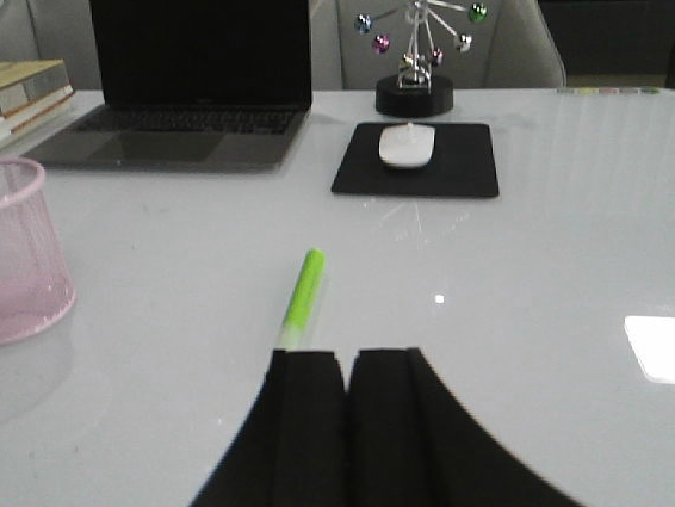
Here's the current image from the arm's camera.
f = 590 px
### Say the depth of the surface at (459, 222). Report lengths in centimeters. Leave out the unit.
52.1

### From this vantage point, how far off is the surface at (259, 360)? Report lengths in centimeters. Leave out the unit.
37.8

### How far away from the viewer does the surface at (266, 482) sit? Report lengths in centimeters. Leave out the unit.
7.1

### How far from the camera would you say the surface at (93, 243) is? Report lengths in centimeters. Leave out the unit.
51.4

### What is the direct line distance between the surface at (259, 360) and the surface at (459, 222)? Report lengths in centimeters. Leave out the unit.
23.4

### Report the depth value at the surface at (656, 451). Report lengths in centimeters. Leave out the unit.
30.8

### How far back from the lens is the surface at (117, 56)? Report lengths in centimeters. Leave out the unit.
81.0

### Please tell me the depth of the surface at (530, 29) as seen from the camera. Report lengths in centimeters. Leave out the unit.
90.4

